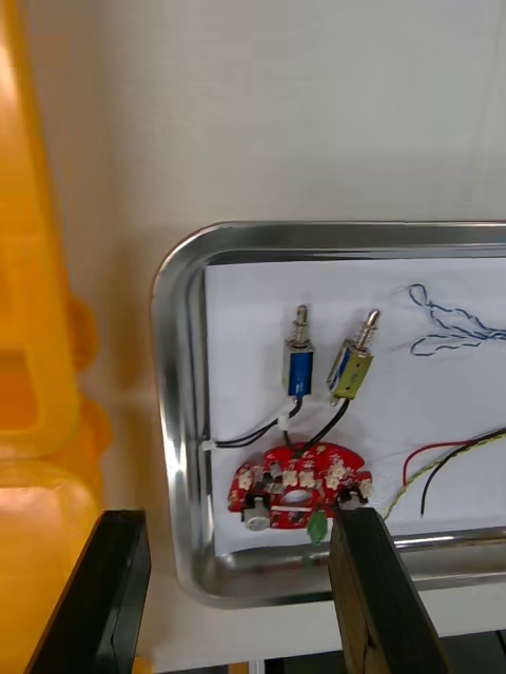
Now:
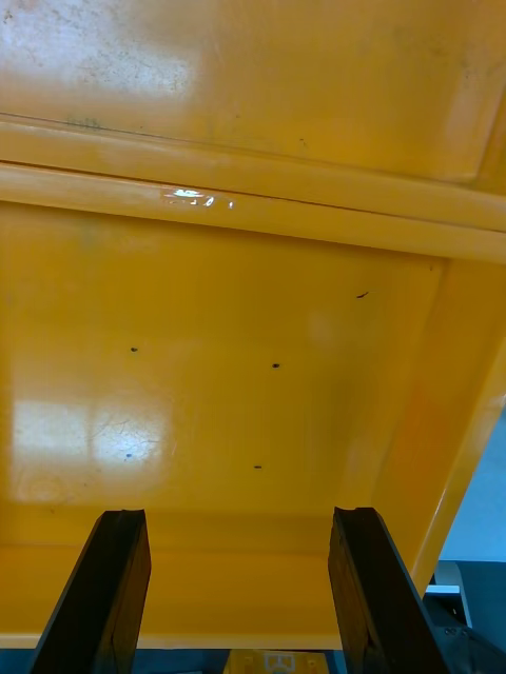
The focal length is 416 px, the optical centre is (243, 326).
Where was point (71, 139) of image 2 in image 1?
out of view
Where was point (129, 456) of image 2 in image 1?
out of view
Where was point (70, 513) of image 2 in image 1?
out of view
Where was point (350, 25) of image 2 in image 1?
out of view
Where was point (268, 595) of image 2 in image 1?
out of view
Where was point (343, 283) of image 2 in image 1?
out of view
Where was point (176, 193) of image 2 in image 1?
out of view
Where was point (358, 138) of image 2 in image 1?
out of view
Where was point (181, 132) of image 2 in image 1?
out of view
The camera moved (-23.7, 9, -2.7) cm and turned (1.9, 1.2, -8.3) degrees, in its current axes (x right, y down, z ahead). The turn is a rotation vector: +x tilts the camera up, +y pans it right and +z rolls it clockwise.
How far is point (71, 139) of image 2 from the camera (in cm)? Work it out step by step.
In image 1: out of view, so can't triangulate
Depth ~ 16.5 cm
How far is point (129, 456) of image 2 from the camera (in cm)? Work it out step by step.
In image 1: out of view, so can't triangulate
Depth ~ 30.0 cm
